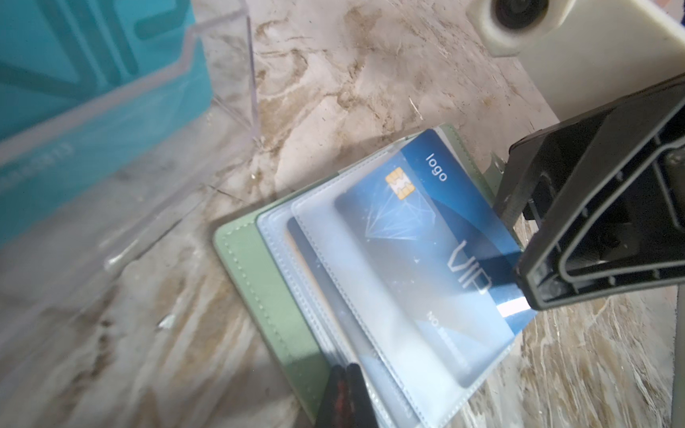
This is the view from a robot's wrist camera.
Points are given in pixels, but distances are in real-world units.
the spot at pixel (341, 96) ↔ the spot at pixel (194, 368) distance: 143 mm
the spot at pixel (341, 96) depth from viewpoint: 163 mm
Euclidean the spot at pixel (300, 411)–the spot at pixel (173, 364): 43 mm
the spot at pixel (394, 65) observed depth: 208 mm
the spot at pixel (639, 366) depth from viewpoint: 230 mm
the spot at pixel (409, 157) vs the spot at pixel (173, 364) depth delta: 36 mm
point-to-point distance the spot at pixel (394, 65)–the spot at pixel (409, 157): 126 mm
